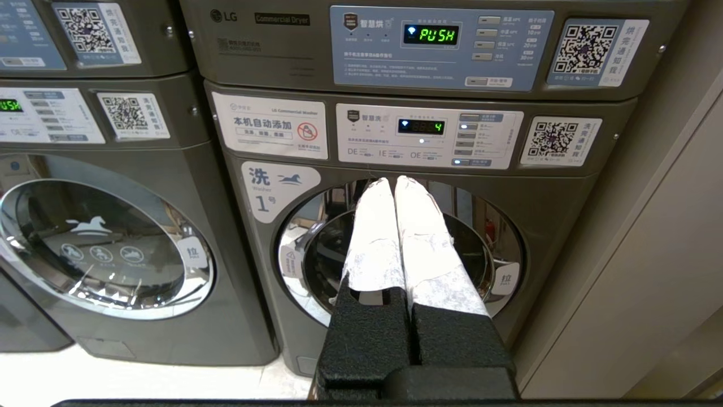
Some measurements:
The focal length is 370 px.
What's the physical length of the white printed label @ (269, 126), in m? Tell me briefly.
0.183 metres.
